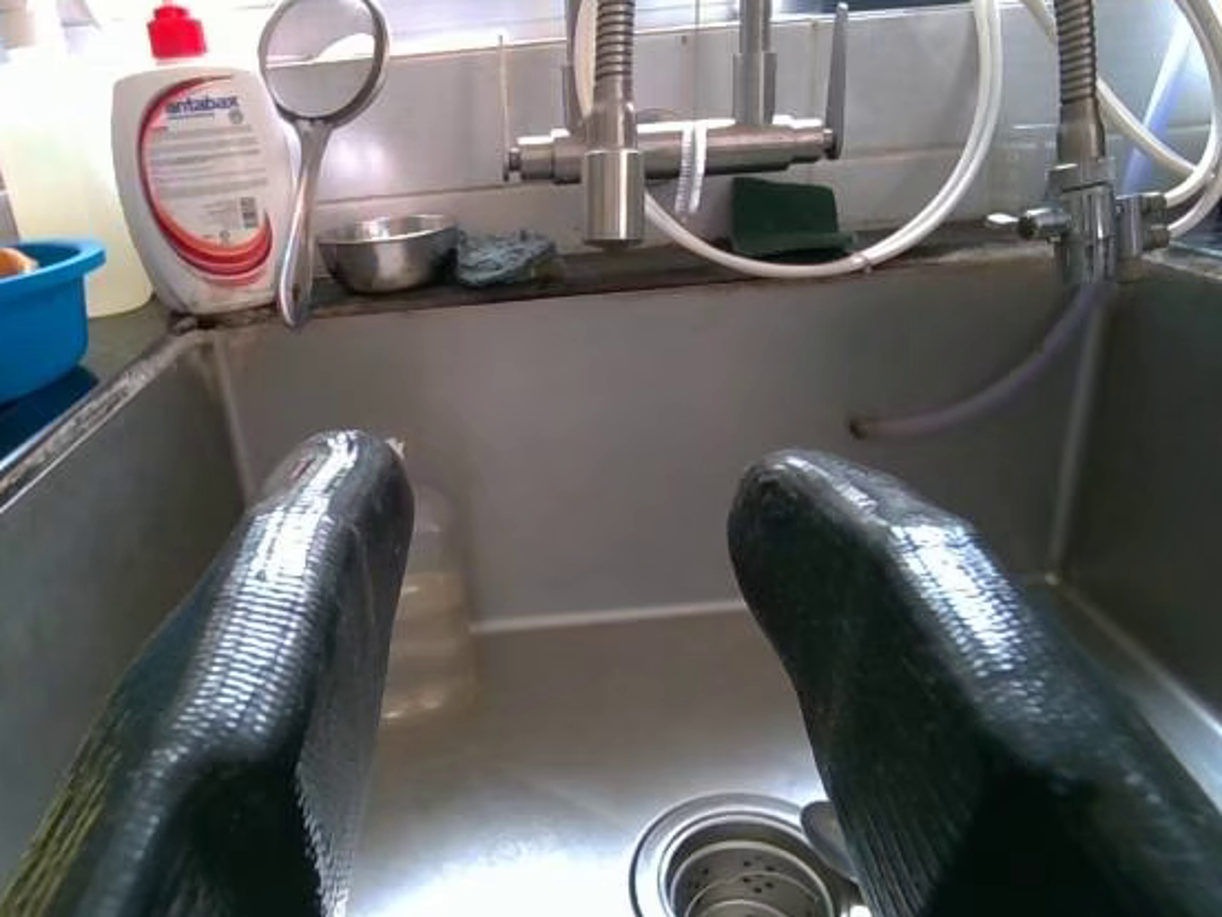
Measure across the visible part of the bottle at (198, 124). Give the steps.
Actual size ~ 15.9 cm
Endpoints: (187, 11), (217, 311)
Size in the image = sqrt((217 - 187)**2 + (311 - 11)**2) = 301 px
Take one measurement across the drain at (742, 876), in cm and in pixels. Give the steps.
Actual size ~ 9.3 cm
Endpoints: (634, 876), (837, 876)
Size in the image = 837 - 634 = 203 px
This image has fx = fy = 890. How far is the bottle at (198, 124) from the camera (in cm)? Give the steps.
Depth = focal length * actual size / size in the image = 890 * 15.9 / 301 = 47.0 cm
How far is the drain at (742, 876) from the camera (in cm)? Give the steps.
Depth = focal length * actual size / size in the image = 890 * 9.3 / 203 = 40.8 cm
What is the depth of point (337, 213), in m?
0.54
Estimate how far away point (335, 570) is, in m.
0.07
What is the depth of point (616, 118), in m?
0.32
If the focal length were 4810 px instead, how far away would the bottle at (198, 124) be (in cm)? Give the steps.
Depth = focal length * actual size / size in the image = 4810 * 15.9 / 301 = 254.1 cm
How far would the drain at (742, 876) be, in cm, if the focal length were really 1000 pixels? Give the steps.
Depth = focal length * actual size / size in the image = 1000 * 9.3 / 203 = 45.8 cm
